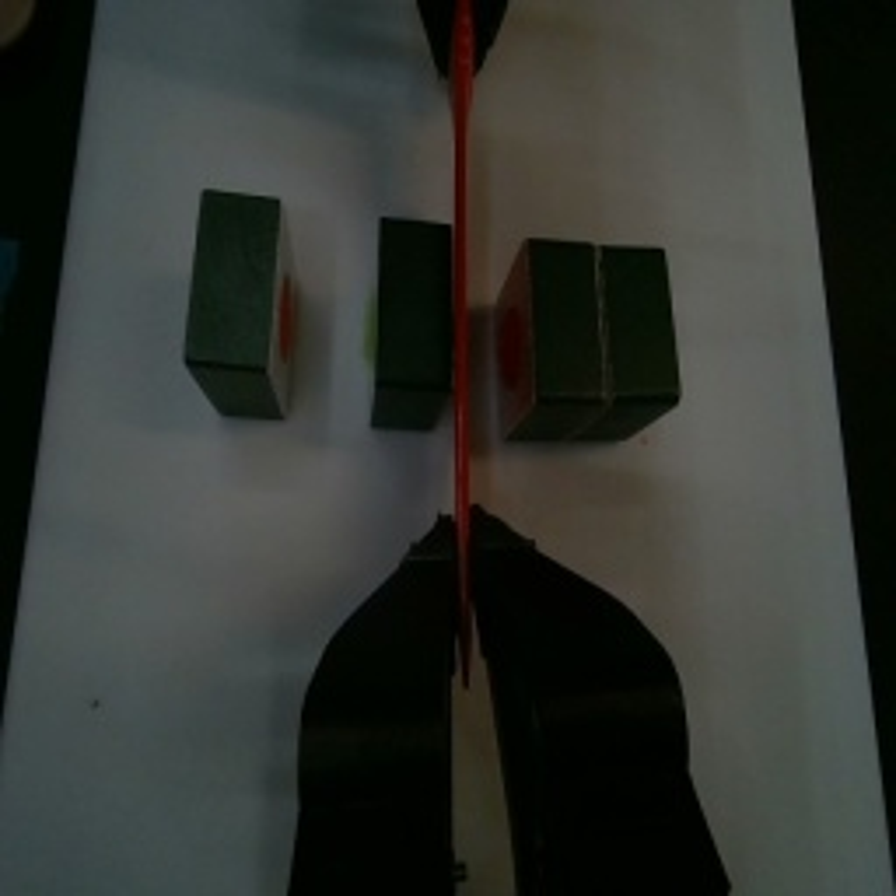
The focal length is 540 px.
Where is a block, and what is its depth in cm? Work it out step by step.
Pixel: (411, 379)
Opposite edges: (379, 323), (449, 326)
Size in the image = √((449 - 379)² + (326 - 323)²) = 70 px
True size ≈ 1.7 cm
Depth = focal length · true size / size in the image = 540 · 1.7 / 70 = 13.1 cm
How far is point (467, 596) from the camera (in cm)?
11.8
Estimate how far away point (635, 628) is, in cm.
8.2
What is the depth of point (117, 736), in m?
0.138
